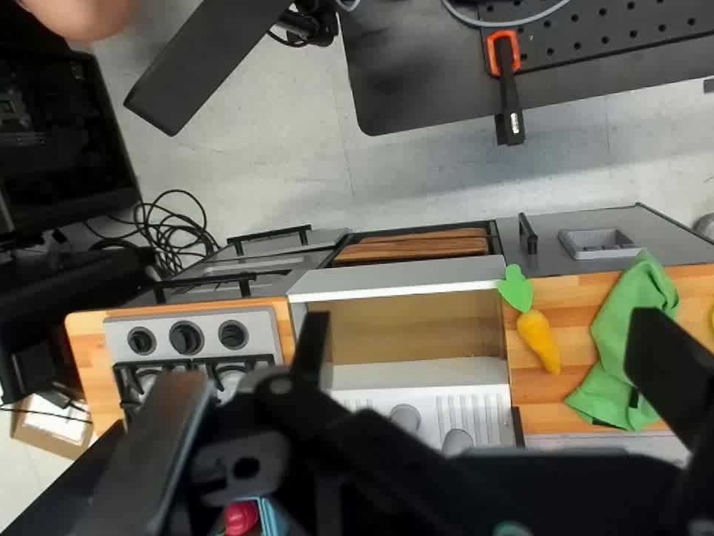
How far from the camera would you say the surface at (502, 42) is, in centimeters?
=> Roughly 54.8 cm from the viewpoint.
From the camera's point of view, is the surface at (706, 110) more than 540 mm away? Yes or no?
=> Yes.
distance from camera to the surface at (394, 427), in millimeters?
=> 93 mm from the camera.
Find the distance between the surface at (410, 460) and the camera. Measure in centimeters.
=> 8.4 cm from the camera.
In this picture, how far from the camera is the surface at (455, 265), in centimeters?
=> 93.1 cm from the camera.
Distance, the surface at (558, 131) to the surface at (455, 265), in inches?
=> That's roughly 22.2 in.
